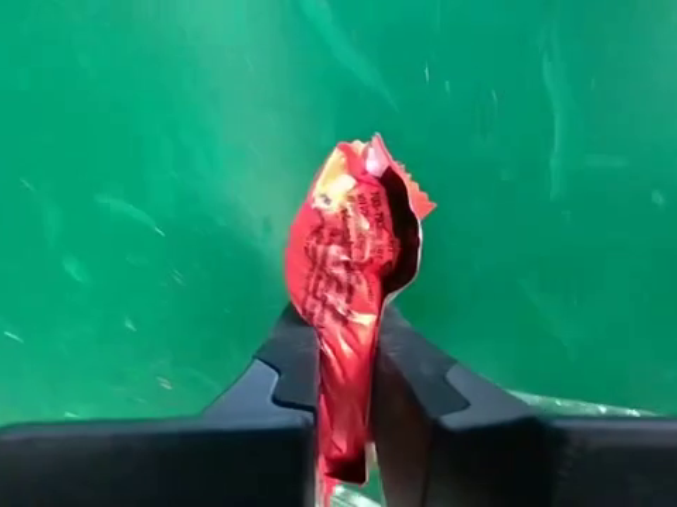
the point at 466,245 camera range (meters)	0.124
the point at 560,390 camera range (meters)	0.127
the point at 308,172 camera range (meters)	0.124
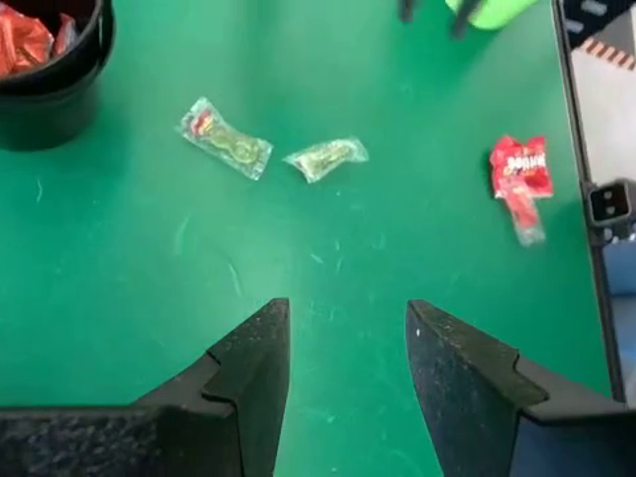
the point at 518,166 camera range (meters)	0.469
the point at 456,215 camera range (meters)	0.442
the point at 66,245 camera range (meters)	0.320
